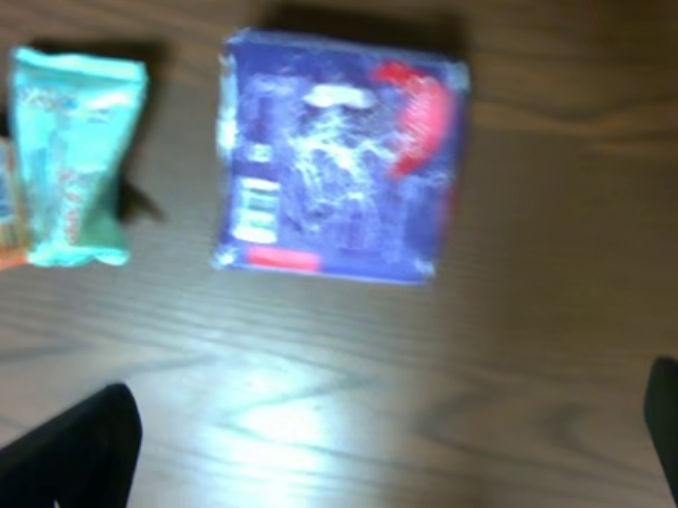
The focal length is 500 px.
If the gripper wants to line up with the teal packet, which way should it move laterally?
left
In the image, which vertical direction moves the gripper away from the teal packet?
down
